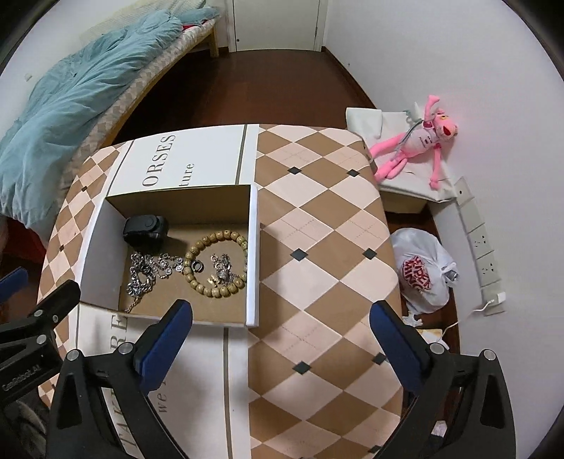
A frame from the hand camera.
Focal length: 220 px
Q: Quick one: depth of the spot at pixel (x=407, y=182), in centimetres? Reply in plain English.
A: The spot at pixel (x=407, y=182) appears at a camera distance of 60.5 cm.
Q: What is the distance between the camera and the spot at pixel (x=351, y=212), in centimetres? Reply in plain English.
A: Seen from the camera, the spot at pixel (x=351, y=212) lies at a depth of 25.9 cm.
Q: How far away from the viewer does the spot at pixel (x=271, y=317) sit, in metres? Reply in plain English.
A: Looking through the camera, the spot at pixel (x=271, y=317) is about 0.208 m away.
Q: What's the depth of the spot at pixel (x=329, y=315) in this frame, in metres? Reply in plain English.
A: The estimated depth of the spot at pixel (x=329, y=315) from the camera is 0.209 m.
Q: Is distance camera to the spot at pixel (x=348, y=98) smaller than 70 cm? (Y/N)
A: N
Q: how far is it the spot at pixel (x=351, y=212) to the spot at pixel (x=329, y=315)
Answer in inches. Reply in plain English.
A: A string stretched from the spot at pixel (x=351, y=212) to the spot at pixel (x=329, y=315) would measure 5.0 in.
